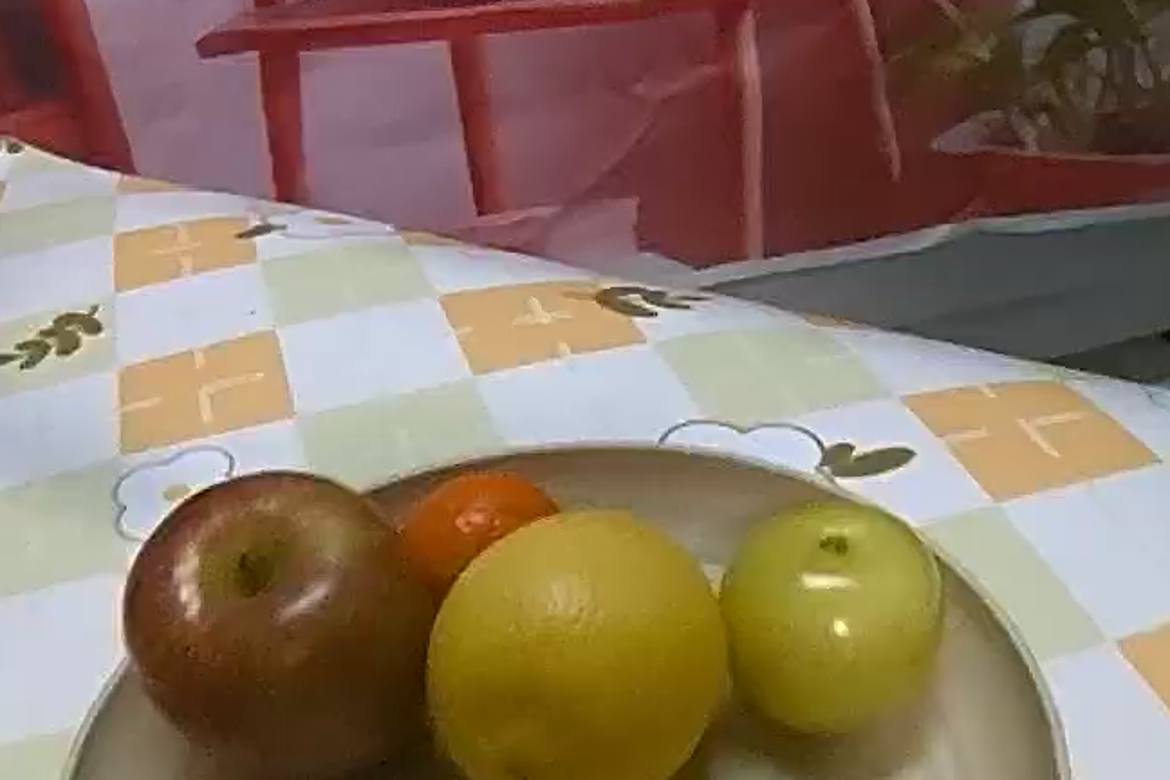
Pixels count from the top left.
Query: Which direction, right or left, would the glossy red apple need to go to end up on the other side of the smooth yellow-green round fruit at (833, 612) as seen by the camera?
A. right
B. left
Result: A
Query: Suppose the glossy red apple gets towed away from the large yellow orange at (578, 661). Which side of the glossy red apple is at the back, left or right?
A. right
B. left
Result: A
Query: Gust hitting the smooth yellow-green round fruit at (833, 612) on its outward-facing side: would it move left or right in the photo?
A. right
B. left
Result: B
